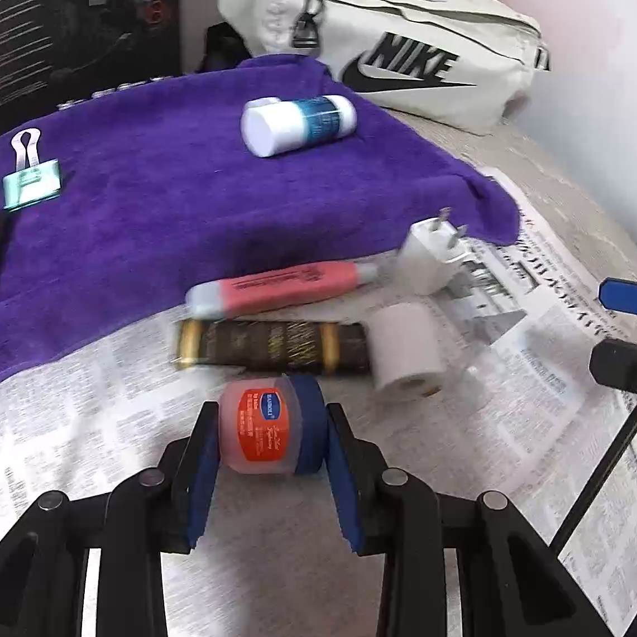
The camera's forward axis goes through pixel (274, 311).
Operator: xyz of the small jar relative to the camera, in m, axes x forward, y left, z up.
Robot: (0.105, 0.000, -0.030)
